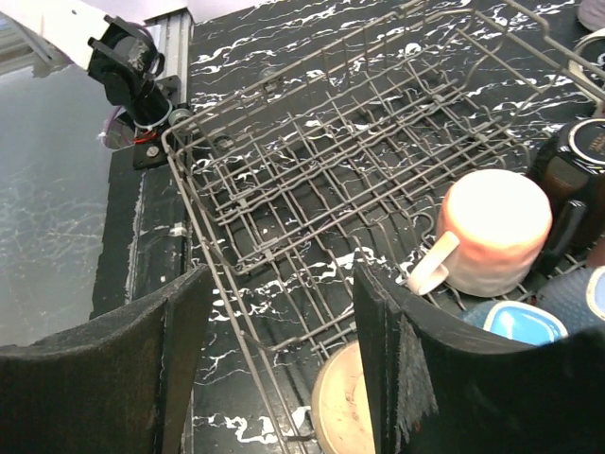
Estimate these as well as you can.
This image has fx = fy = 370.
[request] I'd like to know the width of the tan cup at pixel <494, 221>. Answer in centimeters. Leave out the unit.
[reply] 8.0
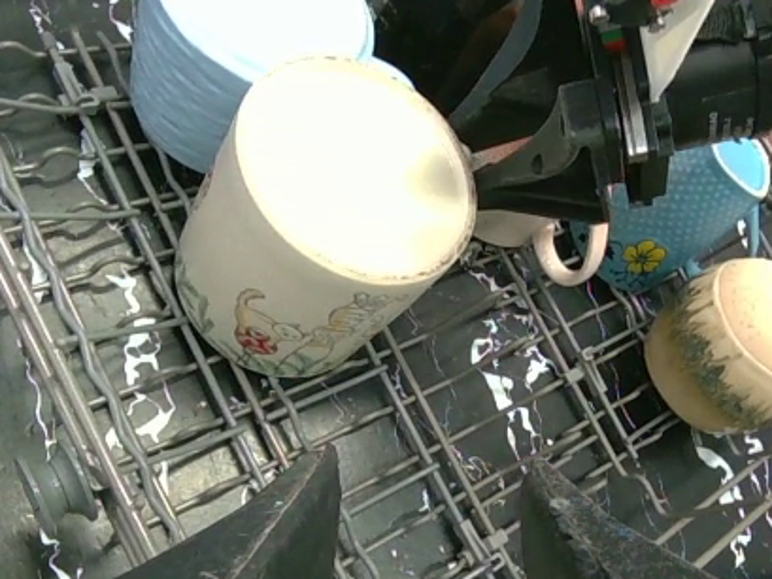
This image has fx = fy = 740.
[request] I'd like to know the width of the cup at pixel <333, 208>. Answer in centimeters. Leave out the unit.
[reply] 9.0
